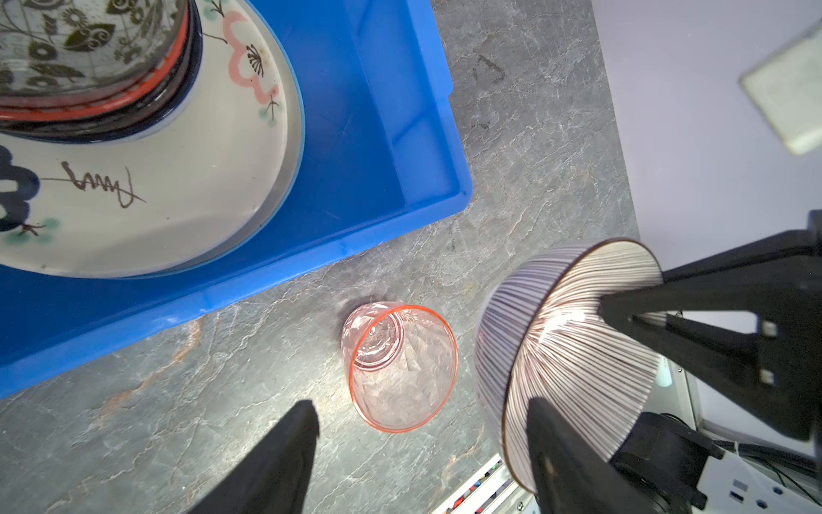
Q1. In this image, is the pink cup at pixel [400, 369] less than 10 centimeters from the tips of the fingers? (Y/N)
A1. N

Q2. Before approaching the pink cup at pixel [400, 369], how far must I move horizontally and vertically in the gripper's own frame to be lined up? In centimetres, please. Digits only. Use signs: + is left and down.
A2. (1.3, 14.9)

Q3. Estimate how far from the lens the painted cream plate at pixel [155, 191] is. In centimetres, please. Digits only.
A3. 18.8

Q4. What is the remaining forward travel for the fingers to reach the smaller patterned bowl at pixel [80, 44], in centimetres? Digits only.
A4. 10.2

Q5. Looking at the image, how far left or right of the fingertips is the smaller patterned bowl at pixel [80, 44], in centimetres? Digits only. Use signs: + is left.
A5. 15.5

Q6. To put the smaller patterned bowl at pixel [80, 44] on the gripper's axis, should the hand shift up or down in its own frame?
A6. up

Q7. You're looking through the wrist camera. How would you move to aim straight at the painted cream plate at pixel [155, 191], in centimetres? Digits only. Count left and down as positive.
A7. (16.8, -3.7)

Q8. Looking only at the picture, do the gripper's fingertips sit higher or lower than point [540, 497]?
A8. higher

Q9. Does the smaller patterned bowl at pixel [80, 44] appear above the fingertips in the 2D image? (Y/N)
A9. Y

